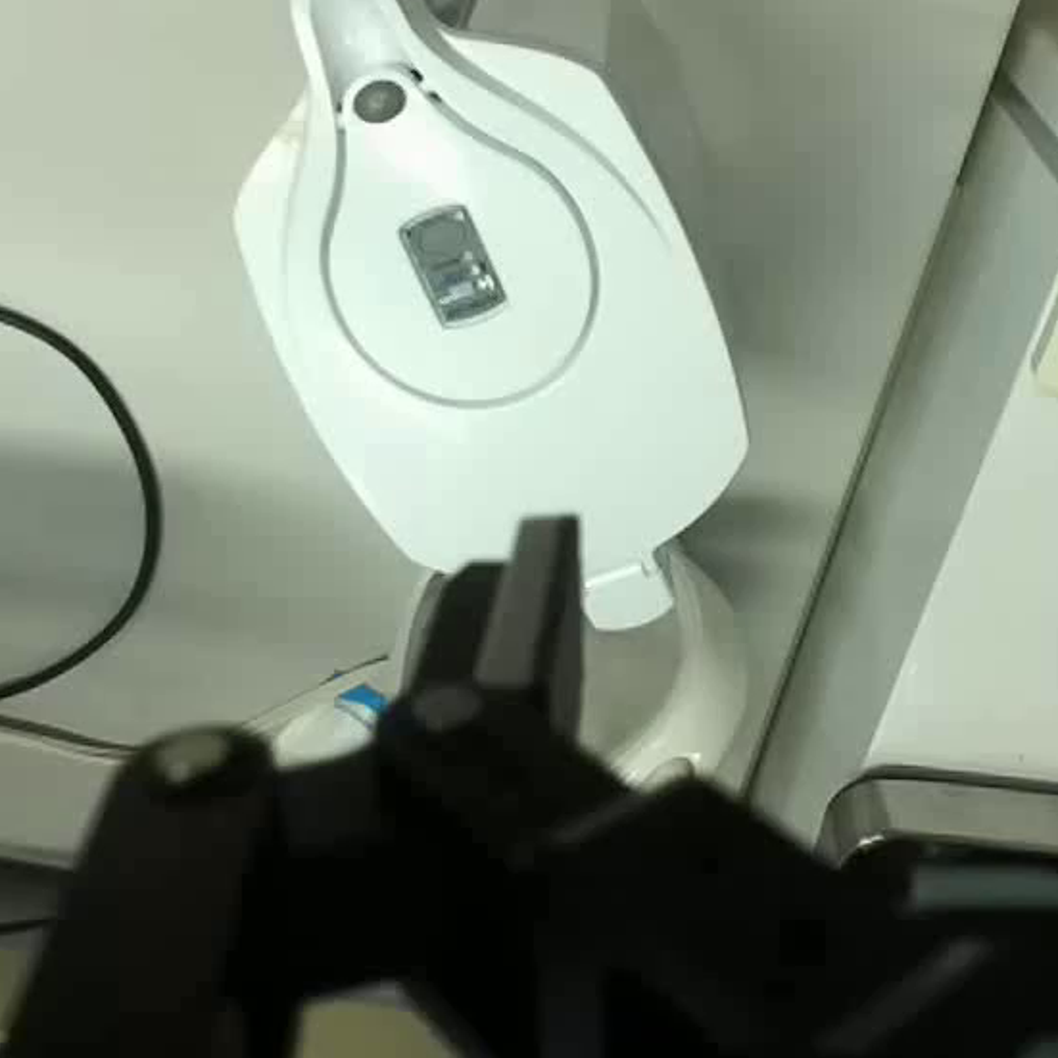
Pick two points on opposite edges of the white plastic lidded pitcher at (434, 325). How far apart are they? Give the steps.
Real size ≈ 14.5 cm
Edges: (277, 348), (712, 285)
Size in the image = √((712 − 277)² + (348 − 285)²) = 440 px
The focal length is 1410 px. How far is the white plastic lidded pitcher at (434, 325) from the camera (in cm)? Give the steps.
Distance from the camera = focal length × real size ÷ size in the image = 1410 × 14.5 ÷ 440 = 46.5 cm
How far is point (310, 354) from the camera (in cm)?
46.6
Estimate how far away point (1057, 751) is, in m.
0.757
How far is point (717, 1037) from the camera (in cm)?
7.9
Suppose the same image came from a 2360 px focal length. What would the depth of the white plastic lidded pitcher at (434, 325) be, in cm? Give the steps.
Distance from the camera = focal length × real size ÷ size in the image = 2360 × 14.5 ÷ 440 = 77.8 cm
